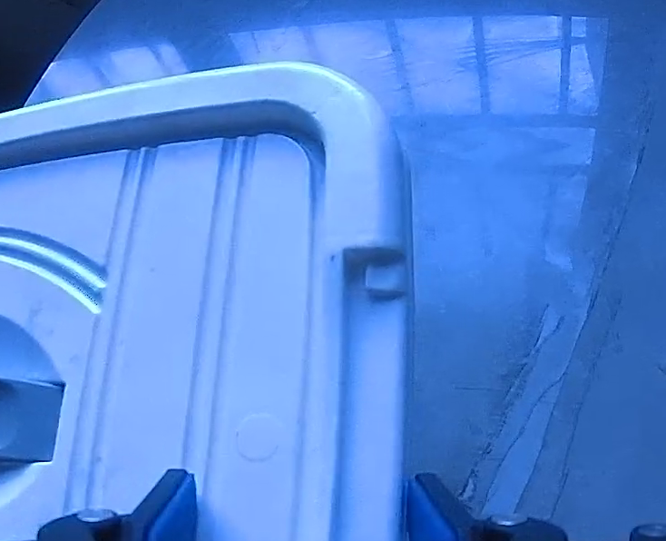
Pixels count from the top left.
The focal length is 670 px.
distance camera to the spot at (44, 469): 15.1 cm.
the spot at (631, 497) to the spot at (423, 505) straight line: 21.6 cm.
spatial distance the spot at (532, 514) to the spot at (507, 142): 21.5 cm.
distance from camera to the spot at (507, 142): 38.9 cm.
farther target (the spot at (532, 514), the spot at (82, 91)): The spot at (82, 91).
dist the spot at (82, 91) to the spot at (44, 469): 45.0 cm.
